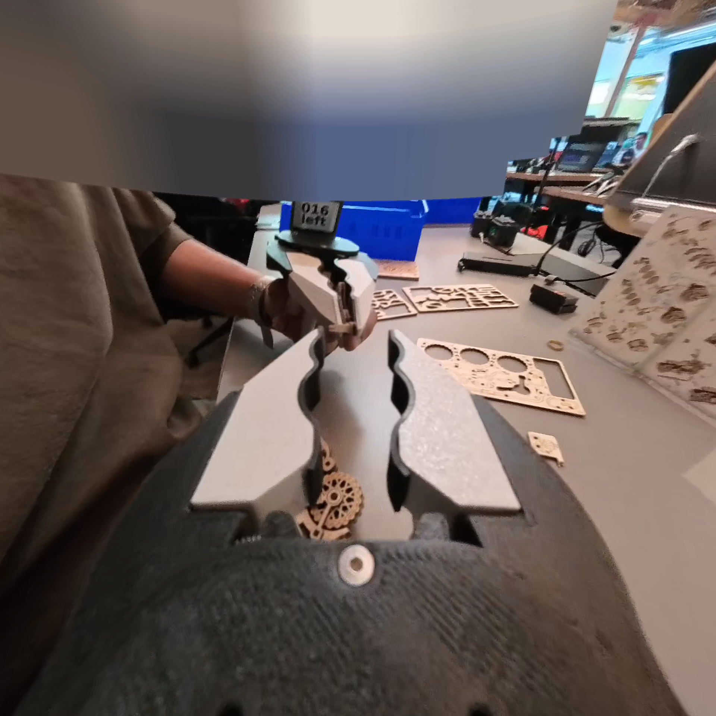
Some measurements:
Give me the range from the camera to the spot at pixel (705, 252). Answer in a sentence.
The spot at pixel (705, 252) sits about 0.294 m away.

Between the spot at pixel (408, 459) and the spot at pixel (366, 298), what's closest to the camera? Tell me briefly.
Closer: the spot at pixel (408, 459)

Please tell me the depth of the spot at pixel (38, 533) as seen from the camera. Tell me briefly.
Around 0.148 m.

Which is nearest the camera out of the spot at pixel (231, 270) and the spot at pixel (658, 91)? Tell me briefly.
Looks like the spot at pixel (231, 270).

Estimate the real-world distance between the spot at pixel (408, 459) and the spot at pixel (38, 533). Answer in a sentence.
It comes to 0.196 m.

Is it more than 0.062 m from the camera to the spot at pixel (18, 451)?
Yes

